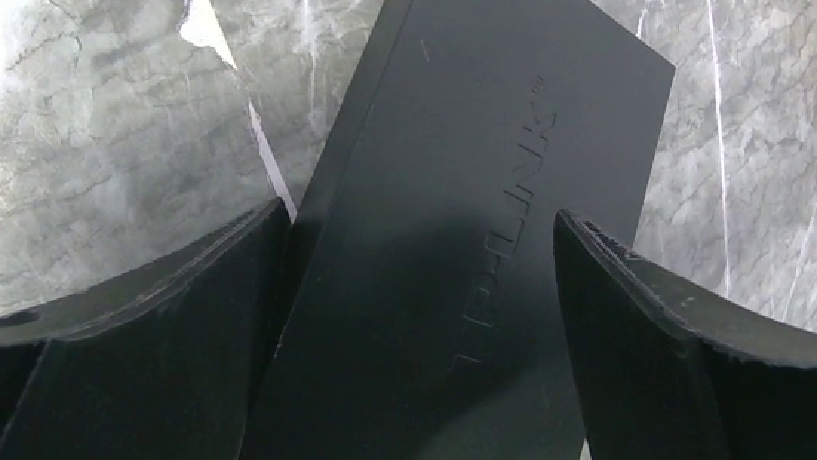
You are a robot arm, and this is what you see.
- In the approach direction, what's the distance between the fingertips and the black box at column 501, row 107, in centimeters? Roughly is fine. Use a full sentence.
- The approach depth from the fingertips to the black box at column 501, row 107 is about 3 cm.
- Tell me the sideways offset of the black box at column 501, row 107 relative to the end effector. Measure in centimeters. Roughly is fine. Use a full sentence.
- The side offset from the fingertips to the black box at column 501, row 107 works out to 2 cm right.
